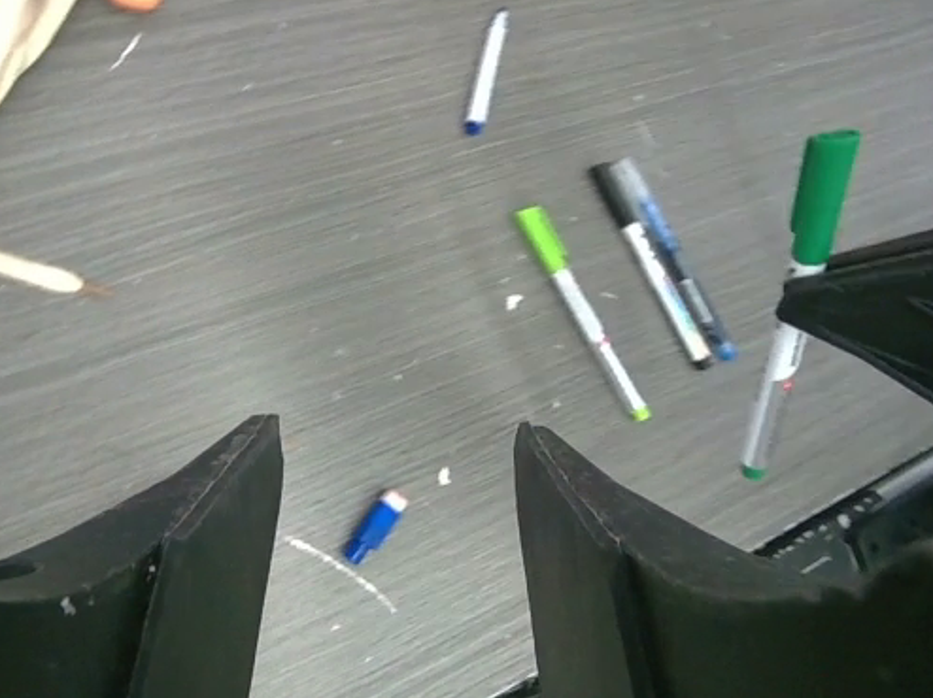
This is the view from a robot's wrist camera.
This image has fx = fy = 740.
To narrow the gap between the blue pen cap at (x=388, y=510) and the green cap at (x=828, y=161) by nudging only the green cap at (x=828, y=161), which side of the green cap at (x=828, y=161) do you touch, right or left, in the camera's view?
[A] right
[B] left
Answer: [A] right
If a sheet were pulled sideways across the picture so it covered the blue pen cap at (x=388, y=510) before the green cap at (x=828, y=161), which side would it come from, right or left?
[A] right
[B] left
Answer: [B] left
